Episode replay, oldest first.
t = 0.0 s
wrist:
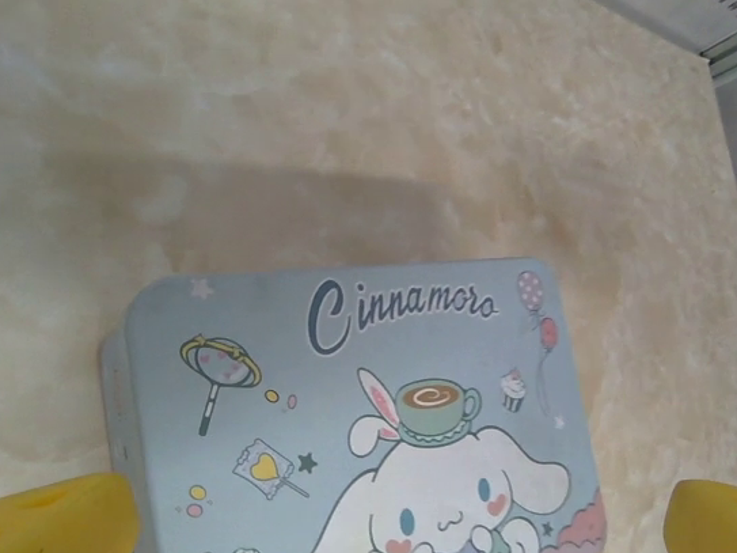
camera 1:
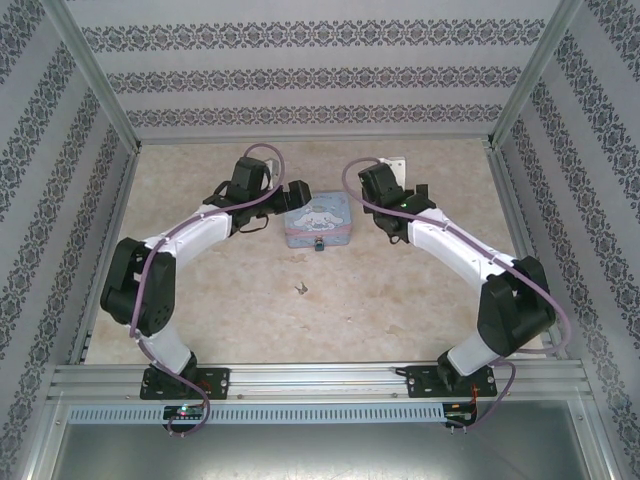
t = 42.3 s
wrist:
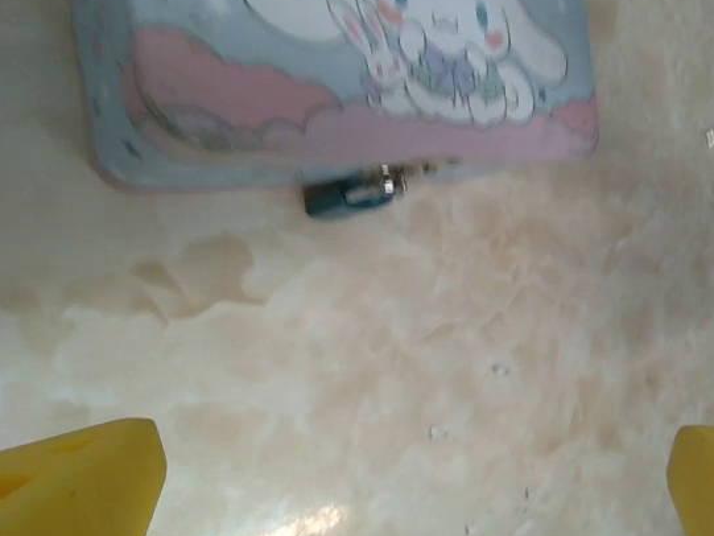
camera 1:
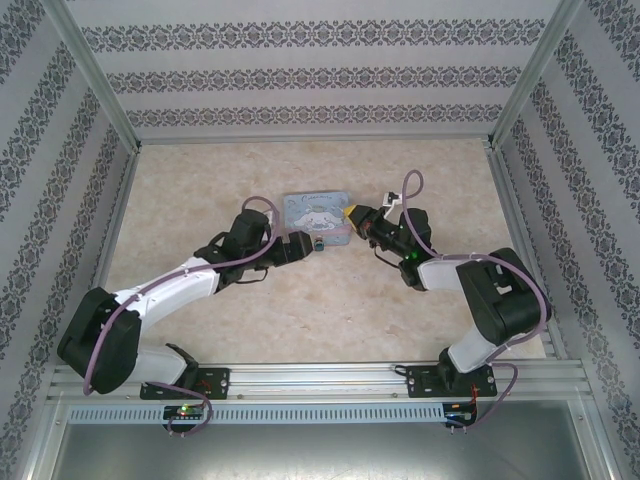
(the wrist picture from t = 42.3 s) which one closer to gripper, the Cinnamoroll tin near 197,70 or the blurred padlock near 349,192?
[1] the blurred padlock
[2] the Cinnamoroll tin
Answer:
2
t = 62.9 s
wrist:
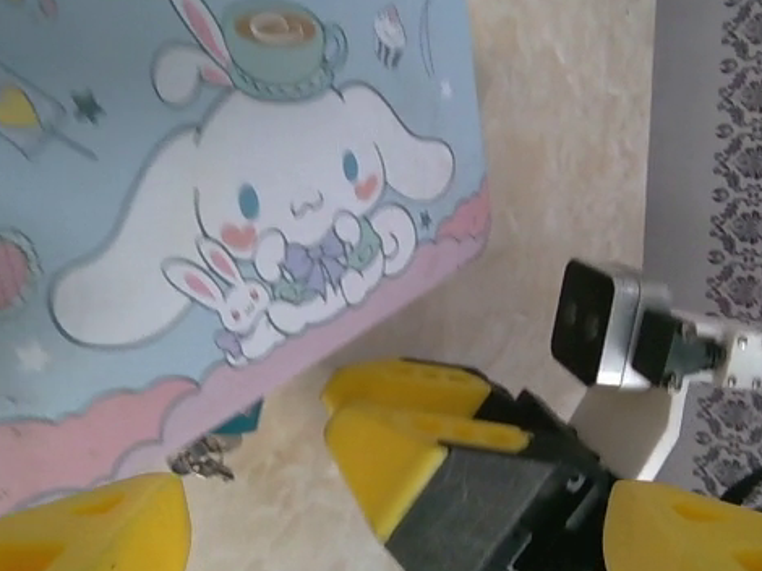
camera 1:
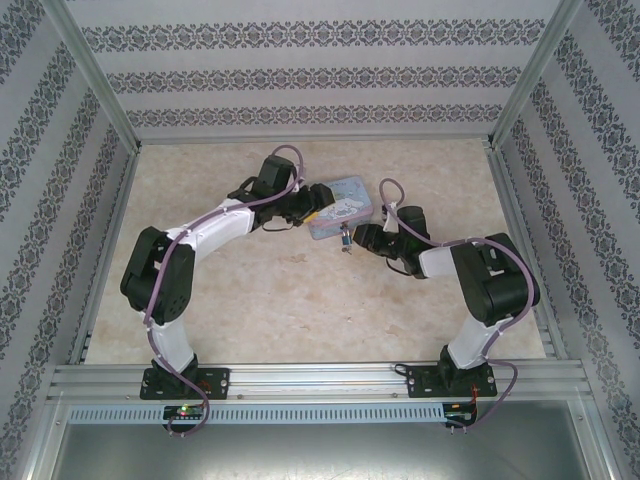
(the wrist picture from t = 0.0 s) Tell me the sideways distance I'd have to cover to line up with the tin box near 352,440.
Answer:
Left 0.6 in
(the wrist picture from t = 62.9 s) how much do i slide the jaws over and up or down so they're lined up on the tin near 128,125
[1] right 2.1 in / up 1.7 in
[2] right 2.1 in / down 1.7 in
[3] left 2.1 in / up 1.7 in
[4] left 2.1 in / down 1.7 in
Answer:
3
